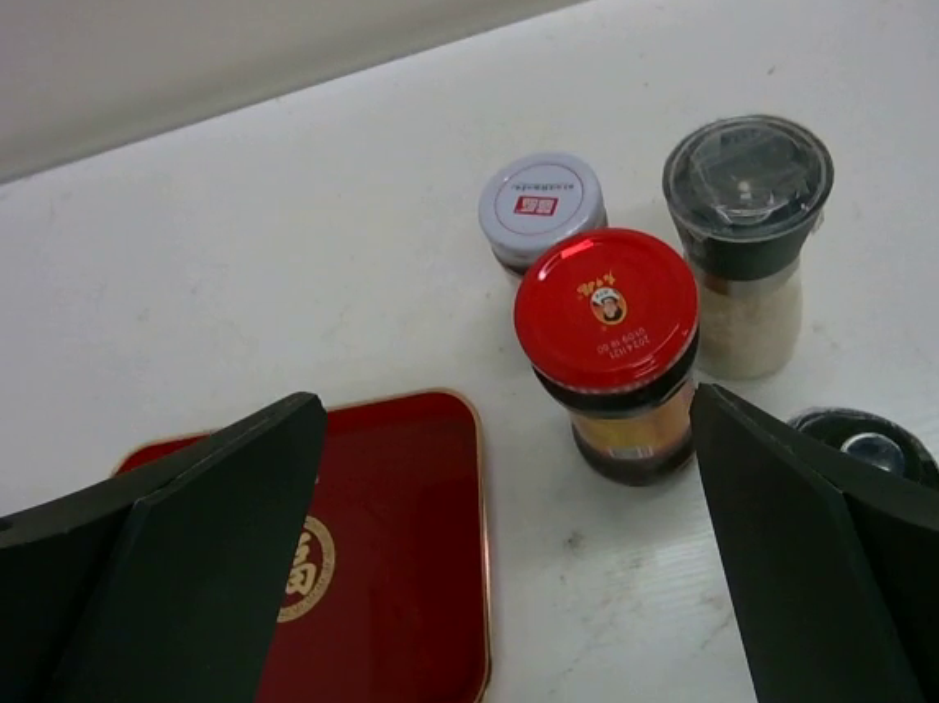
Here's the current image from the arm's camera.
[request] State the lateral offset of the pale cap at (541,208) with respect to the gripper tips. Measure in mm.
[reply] Something like 13 mm right.
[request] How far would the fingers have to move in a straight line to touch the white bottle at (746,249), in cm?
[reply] approx 13.4 cm
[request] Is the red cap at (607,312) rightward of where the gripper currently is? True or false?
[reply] true
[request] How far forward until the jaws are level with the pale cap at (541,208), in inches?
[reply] Approximately 6.2 in.
